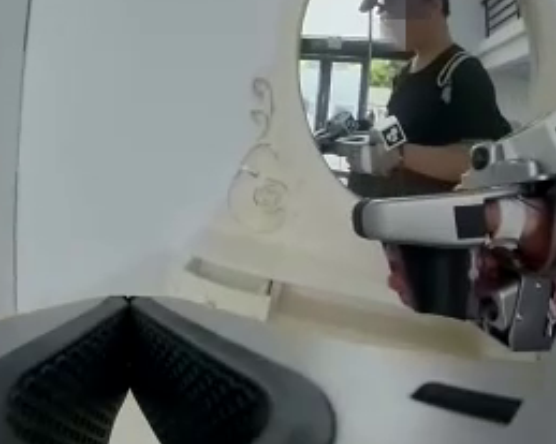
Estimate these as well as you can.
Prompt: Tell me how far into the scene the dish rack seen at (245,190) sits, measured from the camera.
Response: I can't answer that: there isn't a dish rack in the photo.

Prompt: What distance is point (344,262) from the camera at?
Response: 686 millimetres

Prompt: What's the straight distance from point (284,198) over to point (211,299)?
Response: 244 millimetres

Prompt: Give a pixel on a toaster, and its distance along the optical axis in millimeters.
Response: The camera can't see the toaster from here.

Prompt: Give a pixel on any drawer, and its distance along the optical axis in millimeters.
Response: (230,279), 577 millimetres

